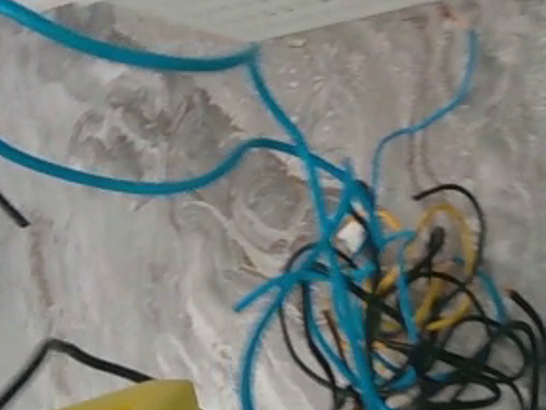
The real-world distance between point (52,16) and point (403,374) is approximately 40 centimeters.
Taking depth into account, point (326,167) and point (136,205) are 12 centimeters apart.
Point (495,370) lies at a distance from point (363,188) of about 9 centimeters.
